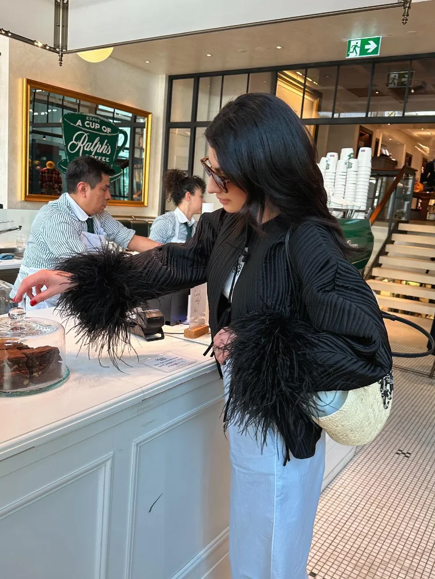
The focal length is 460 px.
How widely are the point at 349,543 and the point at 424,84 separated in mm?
6746

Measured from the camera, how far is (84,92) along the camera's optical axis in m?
6.99

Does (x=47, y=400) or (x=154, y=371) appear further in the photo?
(x=154, y=371)

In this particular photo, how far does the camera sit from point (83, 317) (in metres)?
1.26

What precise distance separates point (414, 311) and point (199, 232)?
6601mm

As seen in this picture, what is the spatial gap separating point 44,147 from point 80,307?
19.1 ft

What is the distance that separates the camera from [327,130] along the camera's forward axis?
8.73 metres

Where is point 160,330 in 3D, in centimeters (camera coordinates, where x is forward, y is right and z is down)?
(170, -21, 15)

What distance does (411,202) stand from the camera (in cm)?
978

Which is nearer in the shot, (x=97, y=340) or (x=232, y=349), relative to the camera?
(x=232, y=349)

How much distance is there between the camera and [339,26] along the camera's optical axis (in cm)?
563

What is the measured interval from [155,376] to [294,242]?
1.95 ft

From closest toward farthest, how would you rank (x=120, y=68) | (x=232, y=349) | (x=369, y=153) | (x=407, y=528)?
(x=232, y=349) → (x=407, y=528) → (x=369, y=153) → (x=120, y=68)

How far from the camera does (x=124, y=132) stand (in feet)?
26.0

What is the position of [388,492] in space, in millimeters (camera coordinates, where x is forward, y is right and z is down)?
(2637, 972, 1157)

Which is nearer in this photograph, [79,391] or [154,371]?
[79,391]

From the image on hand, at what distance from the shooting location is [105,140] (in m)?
7.46

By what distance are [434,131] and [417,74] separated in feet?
28.7

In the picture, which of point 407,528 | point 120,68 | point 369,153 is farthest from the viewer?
point 120,68

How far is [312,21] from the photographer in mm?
5445

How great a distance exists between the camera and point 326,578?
1.94 m

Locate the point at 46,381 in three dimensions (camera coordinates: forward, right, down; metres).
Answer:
(1.16, -0.43, 0.23)

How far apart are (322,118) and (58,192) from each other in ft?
14.1
